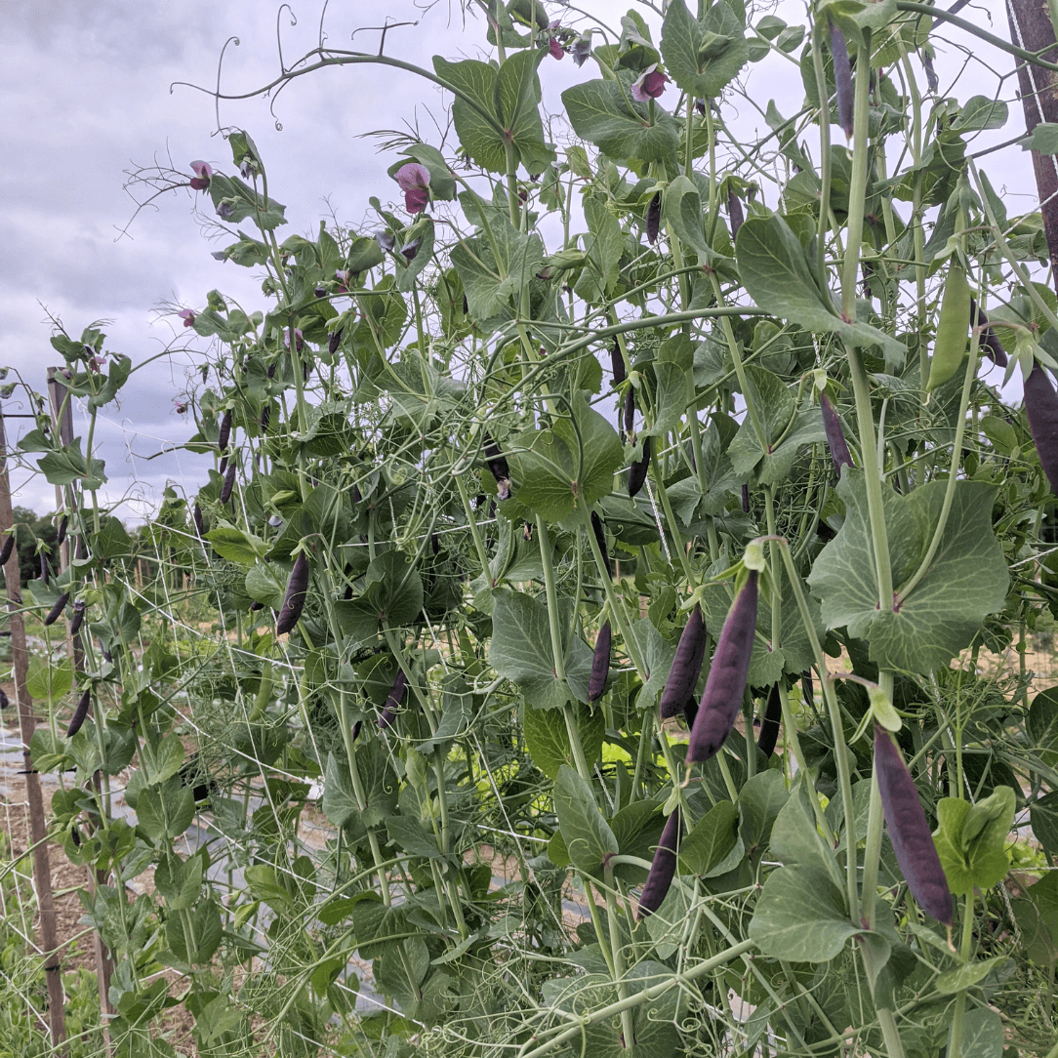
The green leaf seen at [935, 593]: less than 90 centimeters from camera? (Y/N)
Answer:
Y
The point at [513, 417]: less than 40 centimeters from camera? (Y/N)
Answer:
N
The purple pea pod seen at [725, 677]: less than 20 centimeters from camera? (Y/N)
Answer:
N
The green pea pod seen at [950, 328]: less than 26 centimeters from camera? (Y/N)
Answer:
N
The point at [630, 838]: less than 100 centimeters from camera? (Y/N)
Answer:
Y
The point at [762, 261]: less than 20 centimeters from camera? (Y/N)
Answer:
N
